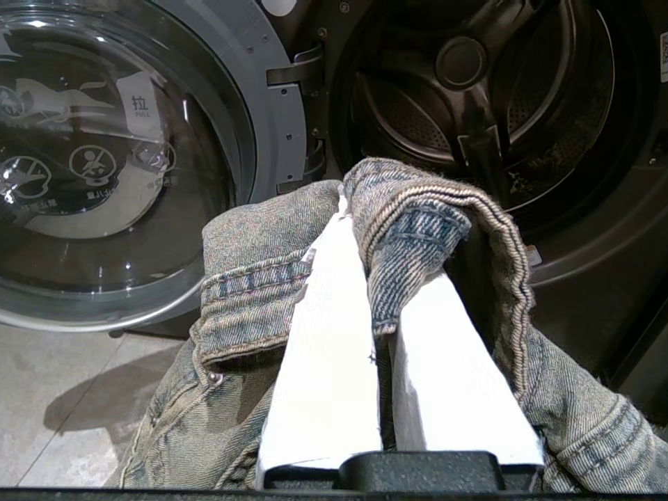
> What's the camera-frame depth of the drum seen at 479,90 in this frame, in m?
1.094 m
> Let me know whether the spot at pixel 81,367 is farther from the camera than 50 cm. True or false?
true
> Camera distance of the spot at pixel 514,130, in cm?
108.3 cm
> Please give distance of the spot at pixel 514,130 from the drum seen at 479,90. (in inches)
5.0 in
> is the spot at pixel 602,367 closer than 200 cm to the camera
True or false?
true
